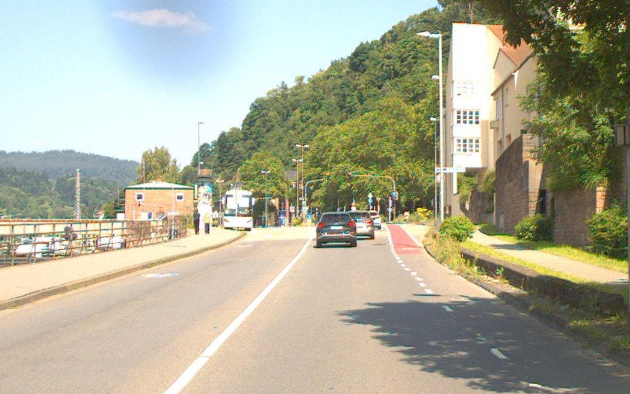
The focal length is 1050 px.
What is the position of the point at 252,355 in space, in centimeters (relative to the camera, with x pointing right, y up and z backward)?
(-68, -164, -1145)

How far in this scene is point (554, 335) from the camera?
13.3 meters

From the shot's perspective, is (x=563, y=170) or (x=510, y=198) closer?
(x=563, y=170)

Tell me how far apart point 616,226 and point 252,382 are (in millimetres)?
20564

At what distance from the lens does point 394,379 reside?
9639 millimetres

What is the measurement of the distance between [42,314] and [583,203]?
2074 centimetres

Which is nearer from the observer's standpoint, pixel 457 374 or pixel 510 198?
pixel 457 374

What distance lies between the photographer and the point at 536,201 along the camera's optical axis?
143 ft

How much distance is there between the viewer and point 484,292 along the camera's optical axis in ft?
66.8

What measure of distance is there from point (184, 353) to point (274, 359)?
113 cm

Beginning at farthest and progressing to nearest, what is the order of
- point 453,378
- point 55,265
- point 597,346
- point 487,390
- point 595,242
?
point 595,242 > point 55,265 > point 597,346 > point 453,378 > point 487,390

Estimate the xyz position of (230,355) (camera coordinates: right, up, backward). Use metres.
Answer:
(-0.92, -1.65, -11.43)

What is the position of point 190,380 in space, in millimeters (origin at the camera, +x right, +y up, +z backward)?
(-1170, -1641, -9900)

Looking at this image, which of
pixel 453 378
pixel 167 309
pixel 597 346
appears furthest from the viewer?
pixel 167 309

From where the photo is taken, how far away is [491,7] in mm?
14234

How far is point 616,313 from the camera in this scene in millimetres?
14025

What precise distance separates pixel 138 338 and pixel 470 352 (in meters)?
4.41

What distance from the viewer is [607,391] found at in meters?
9.08

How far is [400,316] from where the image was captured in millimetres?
15807

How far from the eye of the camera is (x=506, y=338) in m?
12.9

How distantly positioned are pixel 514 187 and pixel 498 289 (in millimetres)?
27657

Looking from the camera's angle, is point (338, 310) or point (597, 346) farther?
point (338, 310)

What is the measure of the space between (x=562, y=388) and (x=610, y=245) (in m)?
21.4
